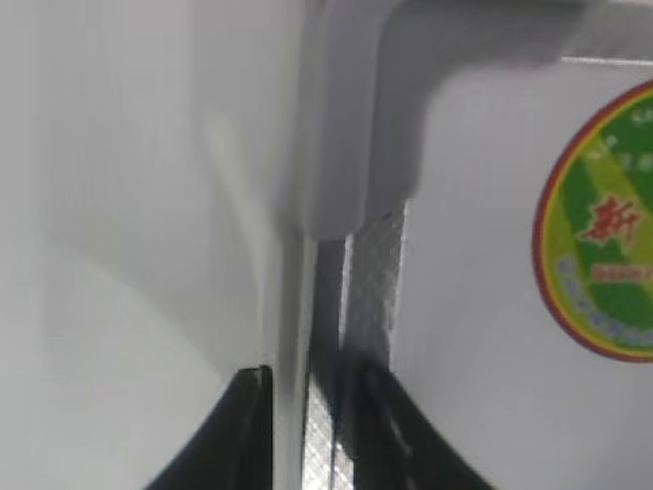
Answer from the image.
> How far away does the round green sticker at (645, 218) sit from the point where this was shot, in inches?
4.9 inches.
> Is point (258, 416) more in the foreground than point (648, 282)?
Yes.
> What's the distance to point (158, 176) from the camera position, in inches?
4.4 inches.
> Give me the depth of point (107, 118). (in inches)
4.2 inches.
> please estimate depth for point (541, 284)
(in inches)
5.0 inches.
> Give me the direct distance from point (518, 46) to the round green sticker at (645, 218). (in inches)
1.6 inches.
